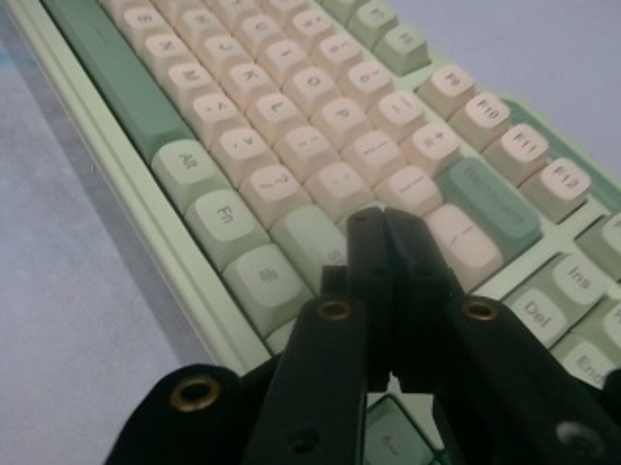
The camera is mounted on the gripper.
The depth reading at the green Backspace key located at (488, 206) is 131mm.
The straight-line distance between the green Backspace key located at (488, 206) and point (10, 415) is 149mm.
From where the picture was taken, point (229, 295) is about 121mm away.
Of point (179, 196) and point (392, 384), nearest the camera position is point (392, 384).
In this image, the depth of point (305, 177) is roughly 139mm.
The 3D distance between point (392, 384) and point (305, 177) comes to 72mm.
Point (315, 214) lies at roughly 128mm from the camera.
